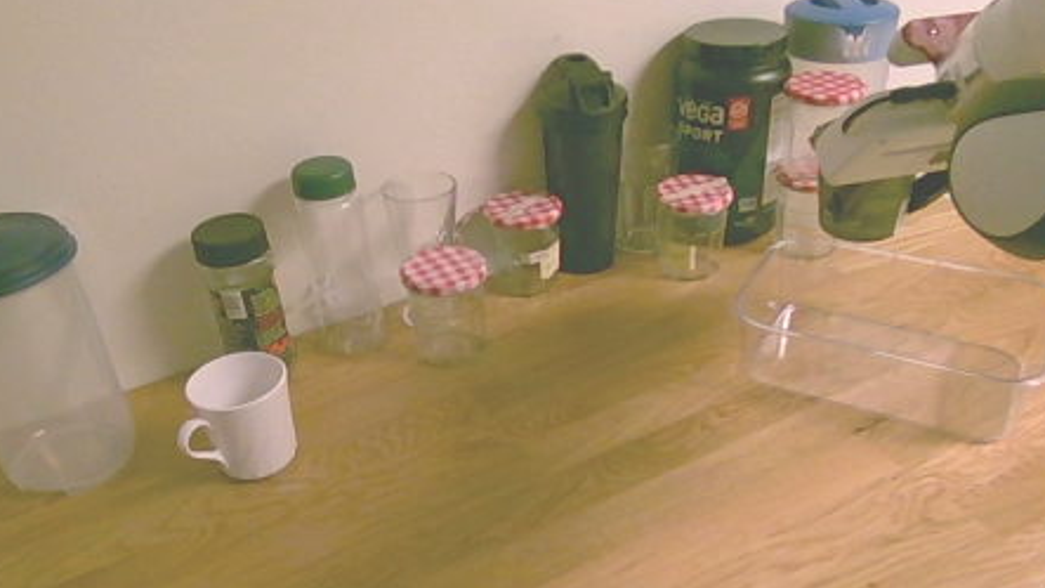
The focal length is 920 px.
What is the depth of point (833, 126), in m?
0.658
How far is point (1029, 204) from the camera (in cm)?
47.8
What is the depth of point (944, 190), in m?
0.758
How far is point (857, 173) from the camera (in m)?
0.670
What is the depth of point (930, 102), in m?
0.620
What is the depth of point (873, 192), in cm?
73.0
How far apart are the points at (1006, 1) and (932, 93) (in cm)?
6.6
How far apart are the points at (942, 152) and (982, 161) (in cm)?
19.1
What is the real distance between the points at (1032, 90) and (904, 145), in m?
0.182
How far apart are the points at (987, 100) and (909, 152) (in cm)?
16.5
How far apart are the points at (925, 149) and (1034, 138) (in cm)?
20.0
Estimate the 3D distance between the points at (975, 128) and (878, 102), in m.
0.123
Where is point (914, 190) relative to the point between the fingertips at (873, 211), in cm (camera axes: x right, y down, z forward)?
3.0, -1.6, -1.1
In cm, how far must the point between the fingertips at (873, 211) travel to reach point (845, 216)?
4.7
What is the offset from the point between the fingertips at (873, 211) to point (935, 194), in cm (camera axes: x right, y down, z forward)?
3.7, -0.6, -3.6
